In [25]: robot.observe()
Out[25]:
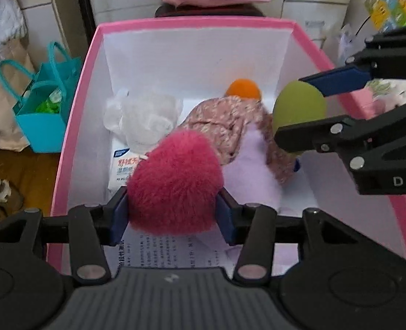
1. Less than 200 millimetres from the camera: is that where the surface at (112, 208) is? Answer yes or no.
yes
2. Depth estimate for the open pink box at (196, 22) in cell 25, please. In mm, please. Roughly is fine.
237
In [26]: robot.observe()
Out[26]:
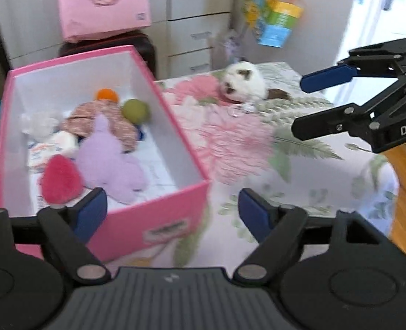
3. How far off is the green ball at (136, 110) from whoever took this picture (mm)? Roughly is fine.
387
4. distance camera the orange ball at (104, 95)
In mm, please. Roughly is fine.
412
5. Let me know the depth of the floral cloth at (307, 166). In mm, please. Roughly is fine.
421
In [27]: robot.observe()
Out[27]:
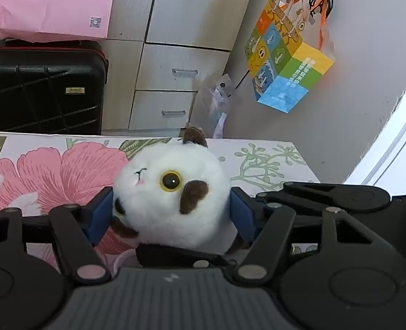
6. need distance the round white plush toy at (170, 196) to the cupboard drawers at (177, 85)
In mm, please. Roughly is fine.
919
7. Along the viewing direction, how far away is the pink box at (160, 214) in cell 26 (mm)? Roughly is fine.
249
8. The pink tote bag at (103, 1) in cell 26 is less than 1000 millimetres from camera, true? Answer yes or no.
yes
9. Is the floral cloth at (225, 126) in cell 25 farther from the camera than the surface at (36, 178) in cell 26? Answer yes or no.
no
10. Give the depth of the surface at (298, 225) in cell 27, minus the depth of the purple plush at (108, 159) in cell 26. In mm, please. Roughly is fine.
-235
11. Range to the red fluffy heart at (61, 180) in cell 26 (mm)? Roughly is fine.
307
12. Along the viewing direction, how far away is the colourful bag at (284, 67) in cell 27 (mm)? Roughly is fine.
575
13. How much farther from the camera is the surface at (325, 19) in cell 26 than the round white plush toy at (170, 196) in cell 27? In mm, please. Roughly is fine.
625
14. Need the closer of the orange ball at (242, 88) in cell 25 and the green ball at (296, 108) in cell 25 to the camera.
green ball
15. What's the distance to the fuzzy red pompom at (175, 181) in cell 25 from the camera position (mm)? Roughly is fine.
130
